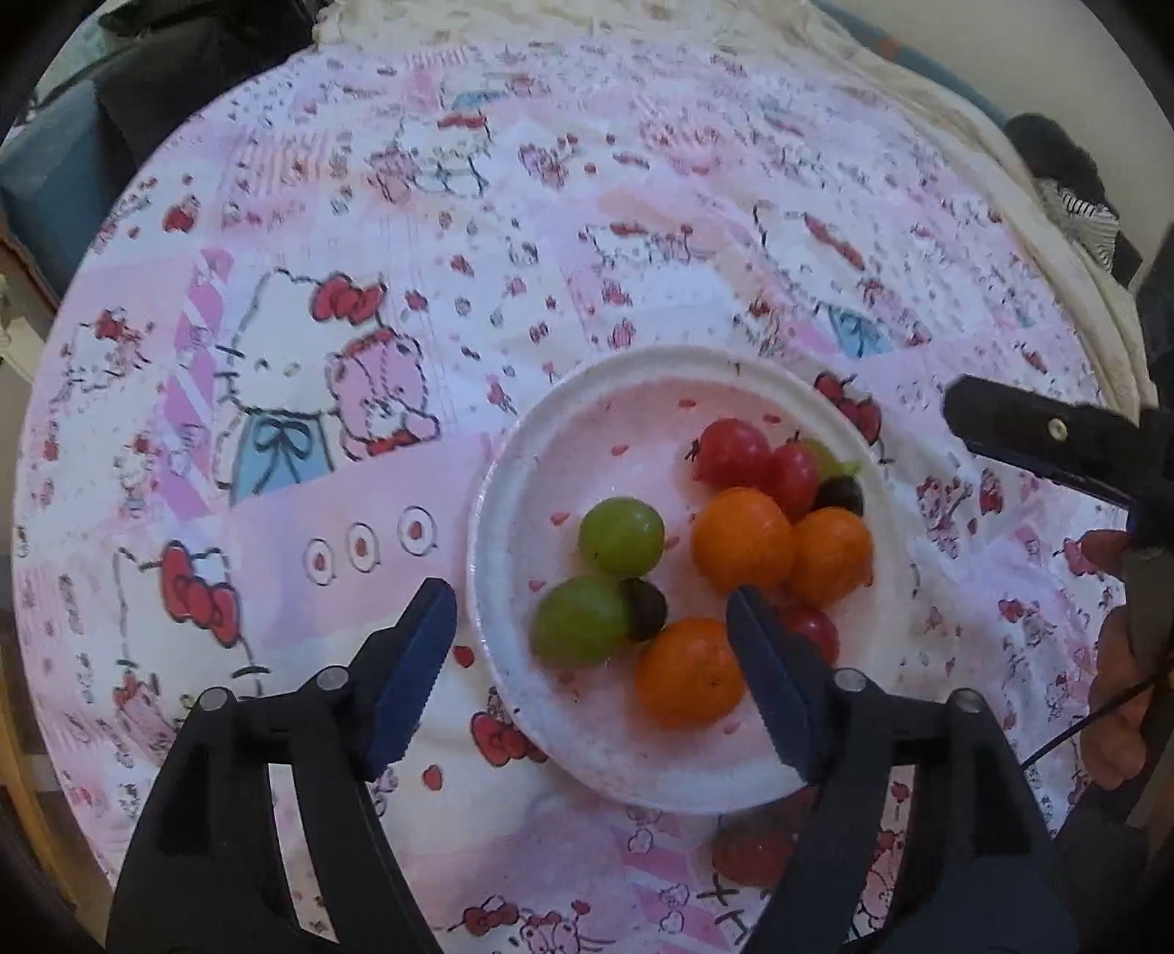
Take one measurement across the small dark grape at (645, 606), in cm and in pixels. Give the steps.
Real span ≈ 2.2 cm
Edges: (640, 579), (651, 638)
Span in the image = sqrt((651 - 640)^2 + (638 - 579)^2) = 60 px
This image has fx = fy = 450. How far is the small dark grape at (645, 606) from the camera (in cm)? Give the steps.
Depth = focal length * real span / span in the image = 450 * 2.2 / 60 = 16.5 cm
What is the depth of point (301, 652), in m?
0.140
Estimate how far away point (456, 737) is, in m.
0.137
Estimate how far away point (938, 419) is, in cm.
22.6
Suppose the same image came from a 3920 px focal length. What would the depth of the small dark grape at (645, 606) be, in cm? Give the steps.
Depth = focal length * real span / span in the image = 3920 * 2.2 / 60 = 143.7 cm
